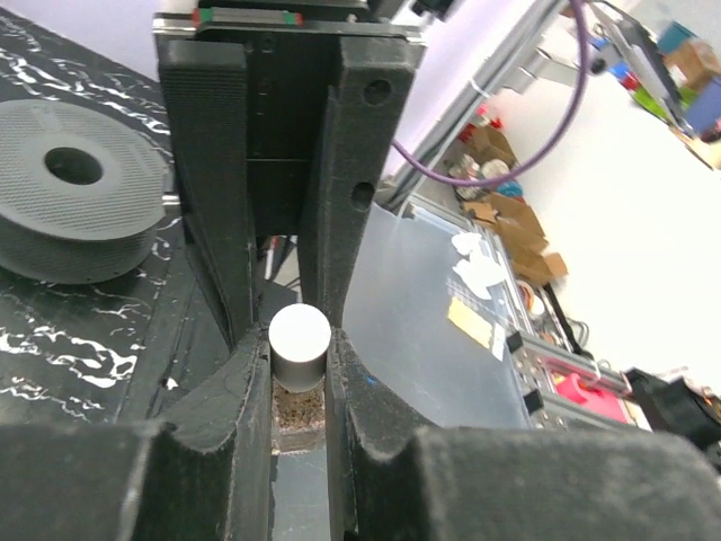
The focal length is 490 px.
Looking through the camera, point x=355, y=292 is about 0.683 m away.
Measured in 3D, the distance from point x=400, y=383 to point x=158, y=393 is 0.302 m.
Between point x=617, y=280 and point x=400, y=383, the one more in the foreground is point x=400, y=383.
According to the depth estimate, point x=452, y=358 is 0.709 m from the camera.
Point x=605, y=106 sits 3.015 m from the camera.
